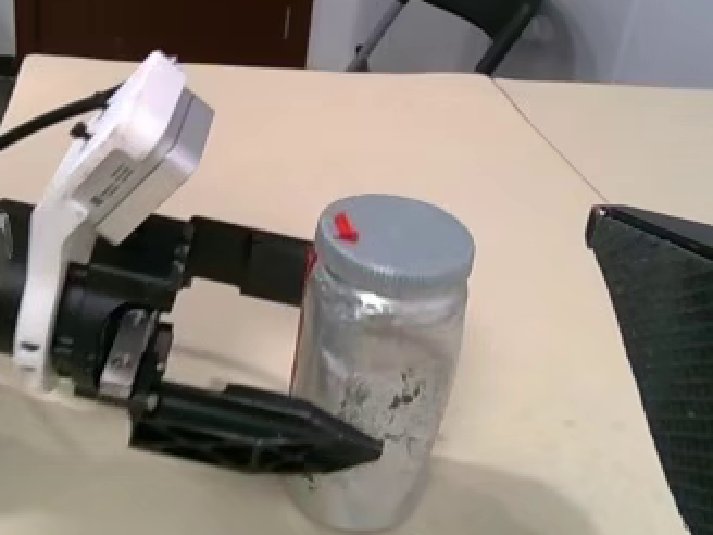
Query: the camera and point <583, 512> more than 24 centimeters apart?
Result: Yes
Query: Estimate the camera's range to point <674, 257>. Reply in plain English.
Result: That's 9.0 centimeters.
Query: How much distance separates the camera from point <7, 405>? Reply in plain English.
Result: Point <7, 405> sits about 32.4 centimeters away.
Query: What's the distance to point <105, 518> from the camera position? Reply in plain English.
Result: That's 29.3 centimeters.
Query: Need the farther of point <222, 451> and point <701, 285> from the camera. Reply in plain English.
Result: Point <222, 451>, I'd say.
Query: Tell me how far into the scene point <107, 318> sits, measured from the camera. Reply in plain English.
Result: Estimated at 24.9 centimeters.
